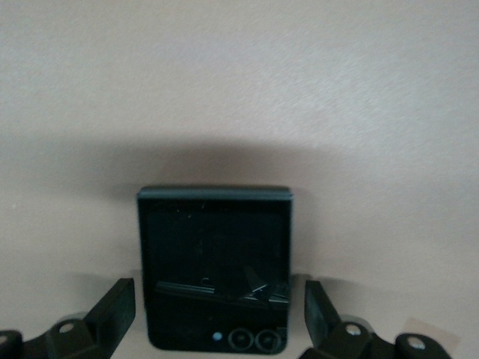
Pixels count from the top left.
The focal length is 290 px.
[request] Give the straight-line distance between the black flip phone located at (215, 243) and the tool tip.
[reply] Distance is 4.4 centimeters.
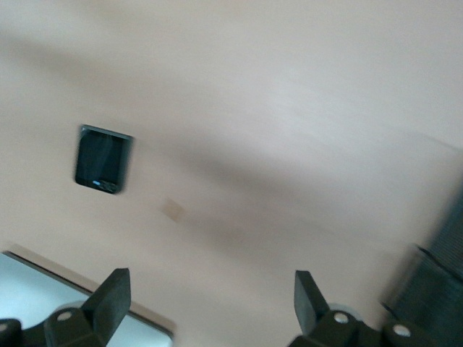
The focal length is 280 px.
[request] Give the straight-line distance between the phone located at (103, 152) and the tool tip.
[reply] Distance is 29.0 centimeters.
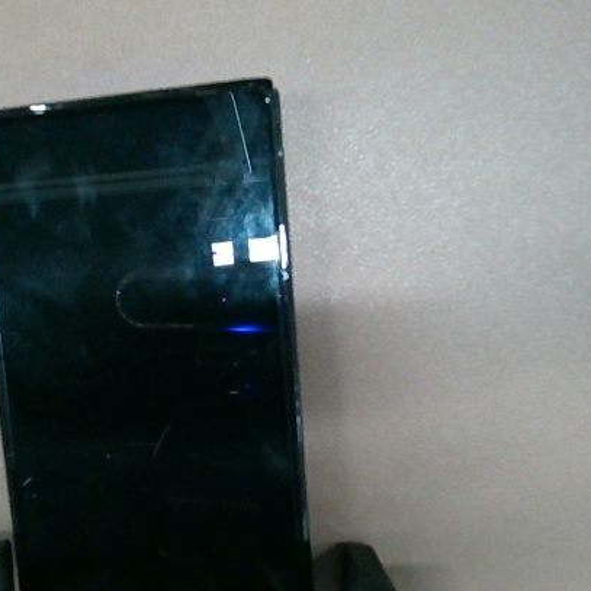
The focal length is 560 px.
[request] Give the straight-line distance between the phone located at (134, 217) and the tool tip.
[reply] Distance is 10.0 centimeters.
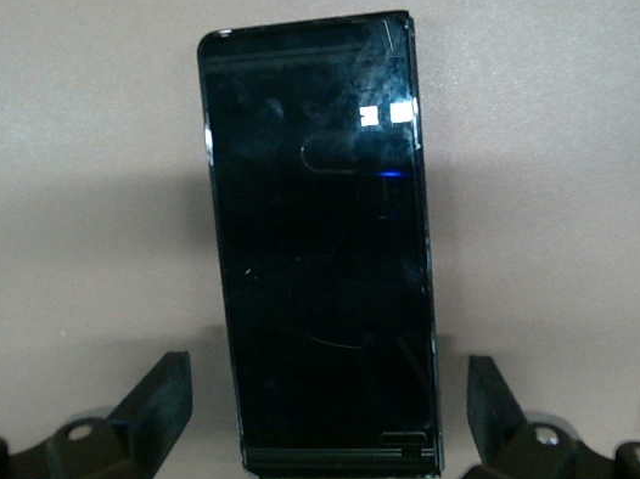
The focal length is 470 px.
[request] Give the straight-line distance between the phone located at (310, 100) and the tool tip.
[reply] Distance is 9.1 centimeters.
